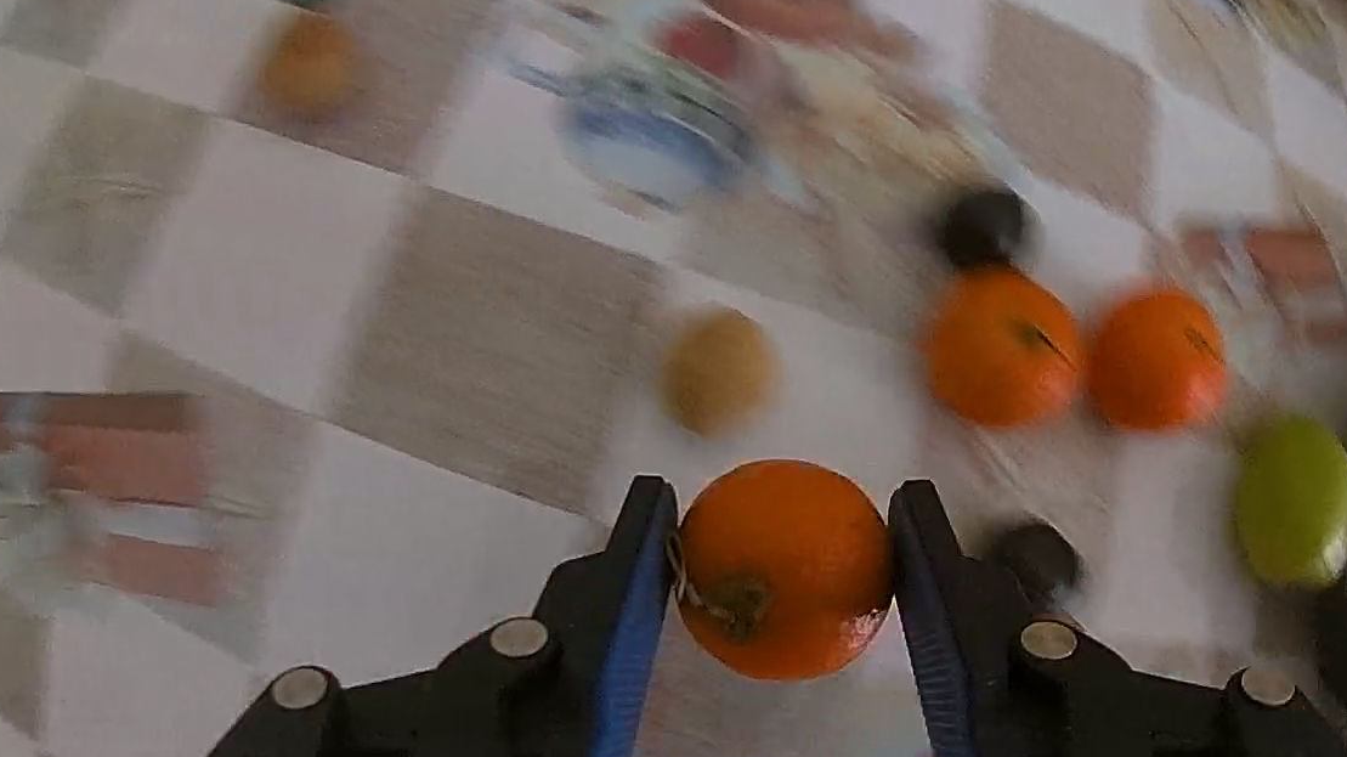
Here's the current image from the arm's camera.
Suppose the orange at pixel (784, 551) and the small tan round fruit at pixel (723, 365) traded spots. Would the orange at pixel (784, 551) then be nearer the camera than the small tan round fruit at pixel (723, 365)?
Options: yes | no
no

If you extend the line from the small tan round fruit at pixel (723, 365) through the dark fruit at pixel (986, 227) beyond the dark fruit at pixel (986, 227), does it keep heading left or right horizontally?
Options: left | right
right

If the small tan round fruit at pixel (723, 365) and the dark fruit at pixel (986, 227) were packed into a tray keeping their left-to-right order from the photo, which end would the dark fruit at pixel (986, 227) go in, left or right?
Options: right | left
right

